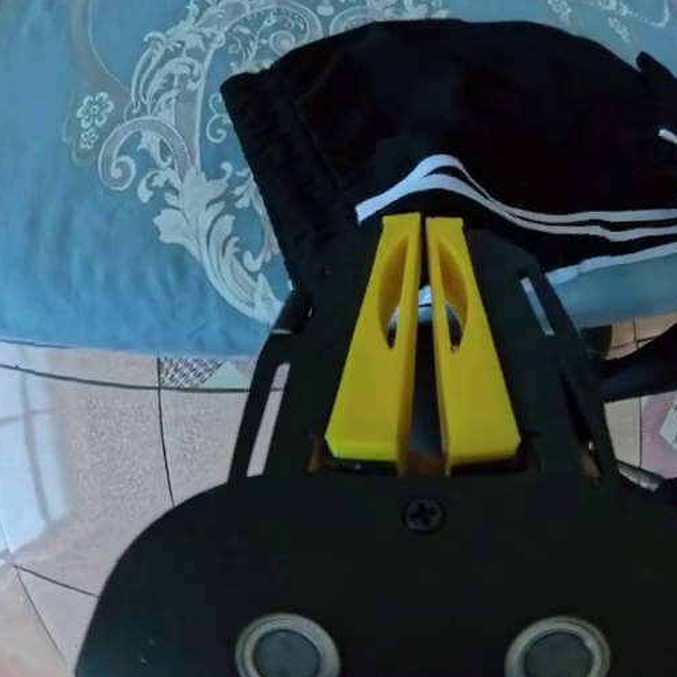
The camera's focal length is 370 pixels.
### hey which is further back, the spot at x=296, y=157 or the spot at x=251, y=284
the spot at x=251, y=284

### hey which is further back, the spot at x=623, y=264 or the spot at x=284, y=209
the spot at x=623, y=264

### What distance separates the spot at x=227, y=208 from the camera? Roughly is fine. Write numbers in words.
fifty-four centimetres

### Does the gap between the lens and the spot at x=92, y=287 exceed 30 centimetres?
yes

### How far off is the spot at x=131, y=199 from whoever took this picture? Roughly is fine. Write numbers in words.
fifty-four centimetres

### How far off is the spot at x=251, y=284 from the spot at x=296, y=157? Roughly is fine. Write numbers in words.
nineteen centimetres

